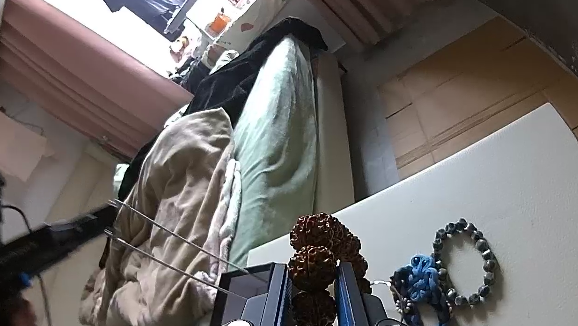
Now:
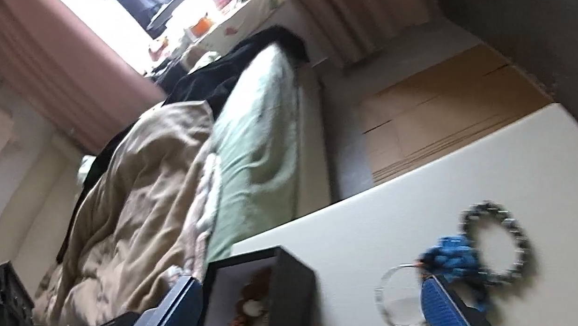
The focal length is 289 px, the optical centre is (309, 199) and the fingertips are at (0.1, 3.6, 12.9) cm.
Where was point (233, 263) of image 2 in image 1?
[242, 274]
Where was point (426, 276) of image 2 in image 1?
[396, 293]
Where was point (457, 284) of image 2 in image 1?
[421, 304]
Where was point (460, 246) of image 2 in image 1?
[426, 266]
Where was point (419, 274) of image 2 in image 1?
[391, 291]
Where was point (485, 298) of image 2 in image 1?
[449, 319]
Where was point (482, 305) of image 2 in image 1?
out of view
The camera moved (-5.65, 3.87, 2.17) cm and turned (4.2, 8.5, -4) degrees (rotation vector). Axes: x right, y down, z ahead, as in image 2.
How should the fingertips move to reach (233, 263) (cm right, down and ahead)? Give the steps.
In image 1: (242, 274)
Lens distortion: small
Corrected for the turn = (242, 274) rotated by (-4.2, -8.5, 4) degrees = (186, 295)
Parallax in x = 186 − 233 = -47 px
Pixels from centre = 186 − 309 = -123 px
Depth = (focal length × move right − pixels from centre × move ahead) ÷ parallax = (289 × (-5.65) − (-123) × 2.17) ÷ (-47) = (-1632.85 − (-266.91)) ÷ (-47) = -1365.94 ÷ (-47) = 29.1 cm
Right of the camera ≈ -8.1 cm
Down from the camera ≈ 6.7 cm
Offset = (right, down, depth) − fingertips = (-8.1, 6.7, 29.1) − (0.1, 3.6, 12.9) = (-8.2, 3.1, 16.2) cm
Between the fingers? no
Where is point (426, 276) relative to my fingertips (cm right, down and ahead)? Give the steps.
In image 1: (396, 293)
Lens distortion: noticeable, but triangulation still works here
Corrected for the turn = (396, 293) rotated by (-4.2, -8.5, 4) degrees = (345, 318)
Parallax in x = 345 − 426 = -81 px
Pixels from centre = 345 − 309 = 36 px
Depth = (focal length × move right − pixels from centre × move ahead) ÷ parallax = (289 × (-5.65) − 36 × 2.17) ÷ (-81) = (-1632.85 − 78.12) ÷ (-81) = -1710.97 ÷ (-81) = 21.1 cm
Right of the camera ≈ 9.2 cm
Down from the camera ≈ 6.1 cm
Offset = (right, down, depth) − fingertips = (9.2, 6.1, 21.1) − (0.1, 3.6, 12.9) = (9.1, 2.5, 8.2) cm
Between the fingers? no
